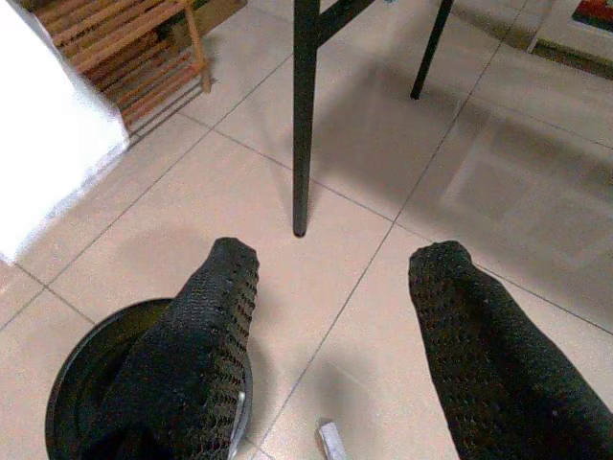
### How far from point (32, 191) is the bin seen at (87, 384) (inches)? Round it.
About 19 in apart.

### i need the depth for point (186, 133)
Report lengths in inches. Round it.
Its depth is about 39 in.

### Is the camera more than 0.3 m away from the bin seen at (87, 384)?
yes

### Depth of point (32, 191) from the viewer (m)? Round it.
The camera is 0.15 m from point (32, 191).

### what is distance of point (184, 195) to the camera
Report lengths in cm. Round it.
Maybe 89 cm.

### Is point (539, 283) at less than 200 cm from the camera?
yes

